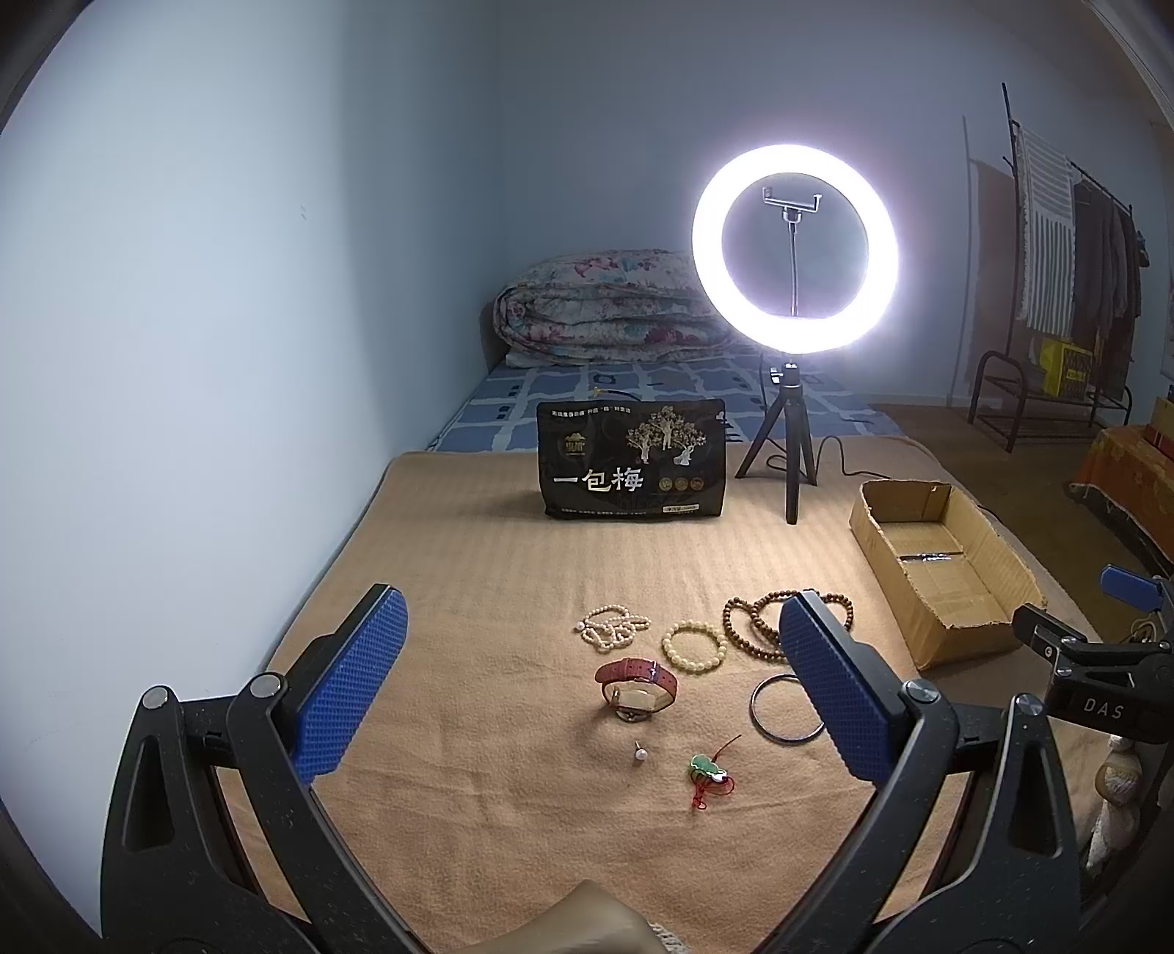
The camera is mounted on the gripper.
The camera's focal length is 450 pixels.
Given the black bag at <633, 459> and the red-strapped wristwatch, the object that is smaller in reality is the red-strapped wristwatch.
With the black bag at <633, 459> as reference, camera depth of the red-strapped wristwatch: closer.
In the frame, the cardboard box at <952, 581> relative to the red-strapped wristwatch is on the right.
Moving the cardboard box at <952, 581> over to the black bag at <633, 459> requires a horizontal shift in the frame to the left.
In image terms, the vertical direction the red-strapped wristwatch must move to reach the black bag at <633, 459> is up.
